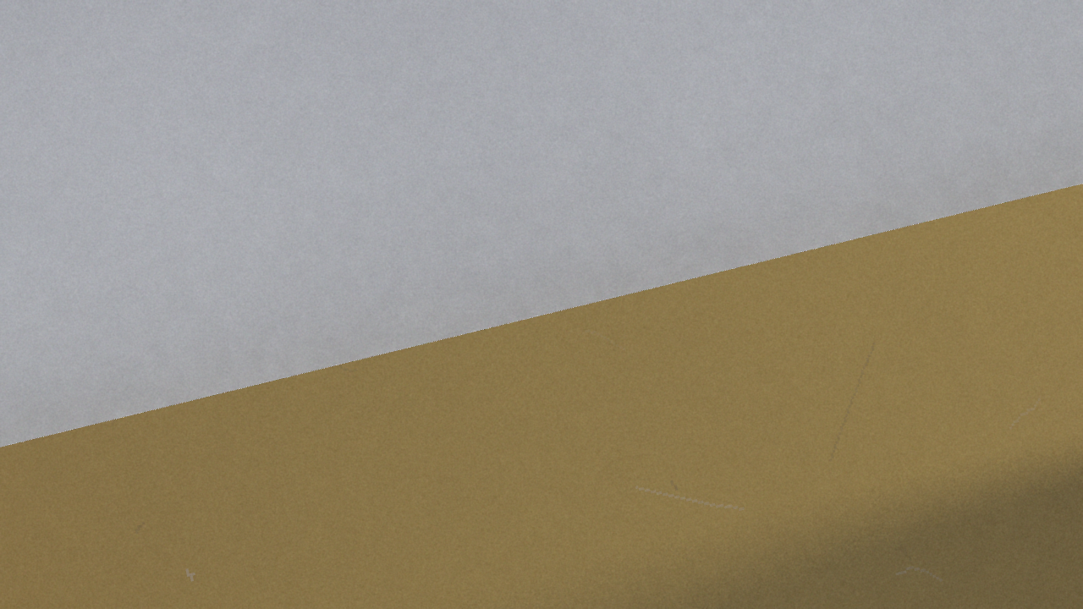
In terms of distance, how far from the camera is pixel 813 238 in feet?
1.640

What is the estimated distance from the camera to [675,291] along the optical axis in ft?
3.509

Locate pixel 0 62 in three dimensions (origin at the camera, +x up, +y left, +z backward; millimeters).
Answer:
(31, 69, -504)

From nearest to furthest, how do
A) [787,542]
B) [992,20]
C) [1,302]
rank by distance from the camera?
1. [992,20]
2. [1,302]
3. [787,542]

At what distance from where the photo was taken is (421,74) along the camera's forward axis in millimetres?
486

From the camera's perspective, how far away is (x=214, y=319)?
509mm

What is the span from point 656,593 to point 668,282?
547 millimetres

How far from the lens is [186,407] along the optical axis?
1.062 metres

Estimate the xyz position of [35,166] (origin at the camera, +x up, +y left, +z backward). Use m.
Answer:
(0.018, 0.064, -0.502)

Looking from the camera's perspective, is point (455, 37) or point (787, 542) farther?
point (787, 542)

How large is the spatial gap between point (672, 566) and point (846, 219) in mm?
561

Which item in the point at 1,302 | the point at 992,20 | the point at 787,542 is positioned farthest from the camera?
the point at 787,542

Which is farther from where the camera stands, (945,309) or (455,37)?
(945,309)

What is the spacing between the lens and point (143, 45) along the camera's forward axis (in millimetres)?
497

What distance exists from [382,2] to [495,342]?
1.907ft

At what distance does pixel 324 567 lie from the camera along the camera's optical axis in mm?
1052

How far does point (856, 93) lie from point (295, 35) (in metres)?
0.071

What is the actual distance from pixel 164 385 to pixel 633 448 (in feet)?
1.776

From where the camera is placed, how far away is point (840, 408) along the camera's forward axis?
3.482 feet

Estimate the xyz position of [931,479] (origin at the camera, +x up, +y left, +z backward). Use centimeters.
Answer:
(-4.7, -10.5, -105.7)

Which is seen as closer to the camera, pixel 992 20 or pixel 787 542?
pixel 992 20

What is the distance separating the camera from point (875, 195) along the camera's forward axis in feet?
1.609

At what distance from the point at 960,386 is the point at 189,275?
0.581 meters
